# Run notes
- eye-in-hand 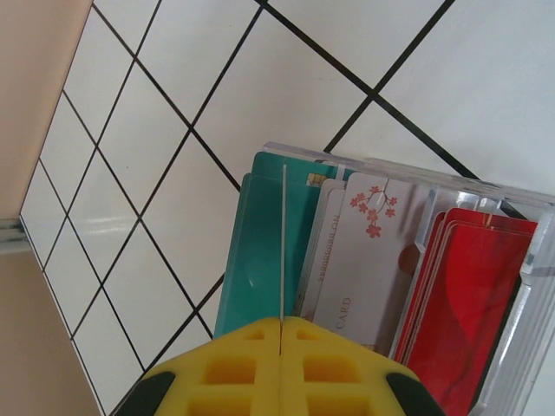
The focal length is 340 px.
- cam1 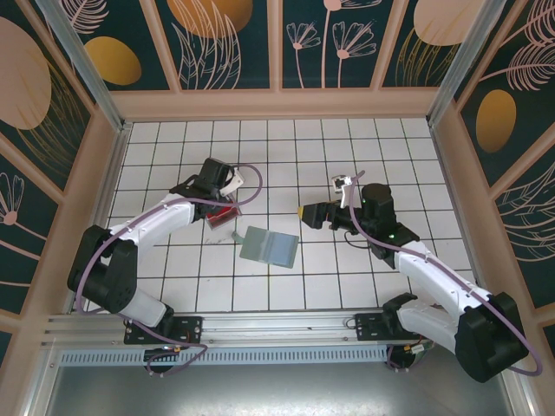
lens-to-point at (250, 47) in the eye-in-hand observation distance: 8.8 inches
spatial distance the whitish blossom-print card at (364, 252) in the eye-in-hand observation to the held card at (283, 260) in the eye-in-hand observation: 1.2 inches
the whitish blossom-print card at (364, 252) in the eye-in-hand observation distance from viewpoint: 5.2 inches
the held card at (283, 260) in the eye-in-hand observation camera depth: 5.4 inches
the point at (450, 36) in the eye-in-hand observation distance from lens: 6.1 inches
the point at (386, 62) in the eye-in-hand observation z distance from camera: 6.8 inches
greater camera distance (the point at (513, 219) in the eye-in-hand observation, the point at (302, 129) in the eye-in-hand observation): the point at (302, 129) in the eye-in-hand observation
